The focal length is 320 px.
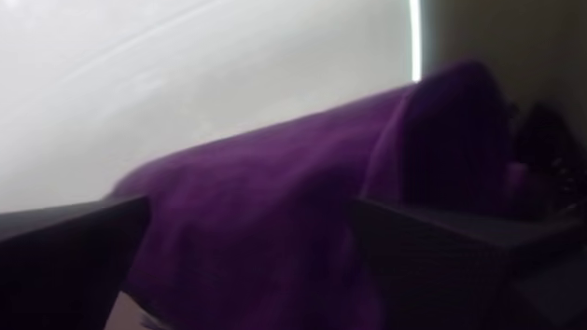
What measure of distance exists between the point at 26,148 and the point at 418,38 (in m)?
0.83

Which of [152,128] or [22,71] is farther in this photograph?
[152,128]

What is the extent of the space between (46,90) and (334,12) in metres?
0.52

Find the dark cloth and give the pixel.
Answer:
(271, 273)

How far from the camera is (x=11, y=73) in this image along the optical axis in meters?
0.35

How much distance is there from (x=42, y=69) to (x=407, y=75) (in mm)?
733

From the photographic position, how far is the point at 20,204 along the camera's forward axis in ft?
1.65

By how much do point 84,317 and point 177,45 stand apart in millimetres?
471

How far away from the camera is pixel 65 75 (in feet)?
1.32

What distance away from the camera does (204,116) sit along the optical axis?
0.55 metres

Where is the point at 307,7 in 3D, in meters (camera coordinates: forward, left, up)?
(0.494, -0.029, 0.262)

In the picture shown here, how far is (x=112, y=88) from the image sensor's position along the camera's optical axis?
45.2 cm

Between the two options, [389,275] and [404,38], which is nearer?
[389,275]

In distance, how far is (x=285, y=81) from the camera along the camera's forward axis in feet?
1.88

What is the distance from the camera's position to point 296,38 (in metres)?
0.52

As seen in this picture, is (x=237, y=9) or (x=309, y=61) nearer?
(x=237, y=9)

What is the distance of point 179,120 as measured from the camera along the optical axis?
538mm

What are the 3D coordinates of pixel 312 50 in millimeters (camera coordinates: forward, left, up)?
(552, -37, 204)
